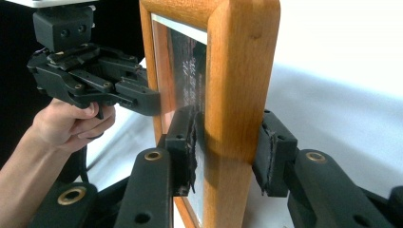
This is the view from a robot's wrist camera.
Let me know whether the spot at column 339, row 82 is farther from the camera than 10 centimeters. Yep
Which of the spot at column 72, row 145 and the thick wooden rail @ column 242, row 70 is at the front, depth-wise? The thick wooden rail @ column 242, row 70
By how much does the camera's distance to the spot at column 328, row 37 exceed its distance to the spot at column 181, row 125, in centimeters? ~11.8 centimeters
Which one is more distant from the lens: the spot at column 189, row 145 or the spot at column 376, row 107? The spot at column 376, row 107
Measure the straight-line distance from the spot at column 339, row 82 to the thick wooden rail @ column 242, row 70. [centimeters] ~14.9 centimeters
